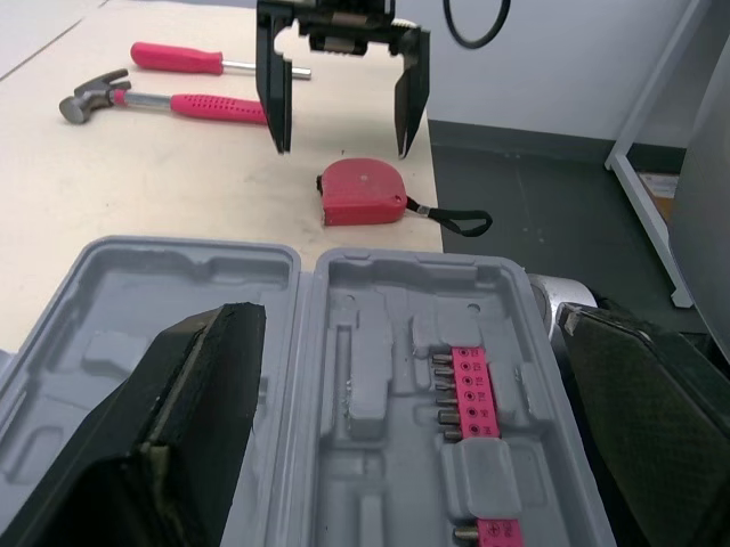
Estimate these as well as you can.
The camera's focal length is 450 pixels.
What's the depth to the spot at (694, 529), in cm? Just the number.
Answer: 6.2
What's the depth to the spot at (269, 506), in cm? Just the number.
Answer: 16.3
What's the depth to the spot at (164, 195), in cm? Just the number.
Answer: 31.0
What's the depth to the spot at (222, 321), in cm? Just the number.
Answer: 7.9
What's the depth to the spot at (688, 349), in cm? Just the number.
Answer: 7.1
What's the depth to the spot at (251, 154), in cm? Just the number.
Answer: 35.2
